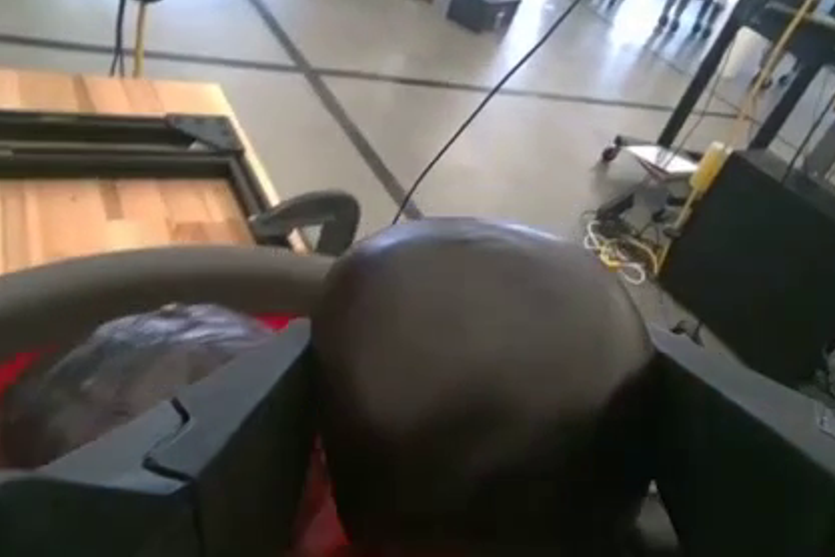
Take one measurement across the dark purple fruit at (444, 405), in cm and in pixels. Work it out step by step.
True size ≈ 4.5 cm
Edges: (321, 405), (651, 405)
Size in the image = 651 - 321 = 330 px
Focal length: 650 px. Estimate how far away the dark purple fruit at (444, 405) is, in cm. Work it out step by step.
Depth = focal length * true size / size in the image = 650 * 4.5 / 330 = 8.9 cm
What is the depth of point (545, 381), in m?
0.080
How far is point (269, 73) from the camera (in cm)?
287.1
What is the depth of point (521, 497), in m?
0.079
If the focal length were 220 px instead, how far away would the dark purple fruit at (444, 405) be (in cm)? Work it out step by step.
Depth = focal length * true size / size in the image = 220 * 4.5 / 330 = 3.0 cm
